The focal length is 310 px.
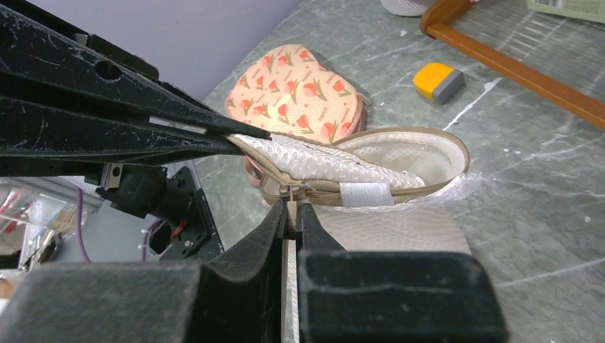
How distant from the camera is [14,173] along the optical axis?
0.124 meters

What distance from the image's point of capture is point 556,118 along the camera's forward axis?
31.5cm

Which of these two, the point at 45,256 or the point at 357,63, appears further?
the point at 45,256

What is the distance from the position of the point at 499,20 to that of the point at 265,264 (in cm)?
47.5

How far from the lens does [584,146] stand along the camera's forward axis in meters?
0.290

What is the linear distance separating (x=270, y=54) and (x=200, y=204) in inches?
12.35

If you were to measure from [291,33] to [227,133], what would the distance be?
22.82 inches

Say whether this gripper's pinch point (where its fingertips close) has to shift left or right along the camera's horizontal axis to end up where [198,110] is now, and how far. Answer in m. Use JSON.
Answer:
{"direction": "left", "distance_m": 0.047}

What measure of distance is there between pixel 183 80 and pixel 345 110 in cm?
45.4

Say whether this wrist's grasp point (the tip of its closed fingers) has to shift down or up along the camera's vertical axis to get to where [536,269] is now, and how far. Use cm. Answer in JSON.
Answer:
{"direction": "down", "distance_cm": 6.8}

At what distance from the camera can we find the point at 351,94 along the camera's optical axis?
1.453 ft

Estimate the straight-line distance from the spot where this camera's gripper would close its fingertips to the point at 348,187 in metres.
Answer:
0.027

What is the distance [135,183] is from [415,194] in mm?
432

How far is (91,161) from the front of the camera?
13.7cm

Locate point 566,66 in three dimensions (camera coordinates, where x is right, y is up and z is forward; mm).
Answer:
(280, 111, 331)

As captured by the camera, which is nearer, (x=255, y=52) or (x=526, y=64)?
(x=526, y=64)

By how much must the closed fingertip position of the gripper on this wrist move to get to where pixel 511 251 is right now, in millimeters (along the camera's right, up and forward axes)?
(194, -56, 134)

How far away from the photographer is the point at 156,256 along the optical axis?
0.556 m

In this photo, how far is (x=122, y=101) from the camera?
13.1 centimetres

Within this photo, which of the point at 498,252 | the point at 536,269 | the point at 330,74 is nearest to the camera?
the point at 536,269

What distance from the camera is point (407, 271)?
0.108 ft

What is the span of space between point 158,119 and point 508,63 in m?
0.369

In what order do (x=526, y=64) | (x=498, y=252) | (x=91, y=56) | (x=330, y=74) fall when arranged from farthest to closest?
(x=330, y=74) → (x=526, y=64) → (x=498, y=252) → (x=91, y=56)

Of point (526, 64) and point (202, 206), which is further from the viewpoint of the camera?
point (202, 206)

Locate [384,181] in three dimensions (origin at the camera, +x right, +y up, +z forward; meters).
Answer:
(0.039, -0.006, 0.157)

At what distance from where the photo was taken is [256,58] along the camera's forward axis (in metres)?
0.696

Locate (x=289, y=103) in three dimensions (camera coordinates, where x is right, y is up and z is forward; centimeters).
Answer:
(-3.0, 10.7, 50.3)
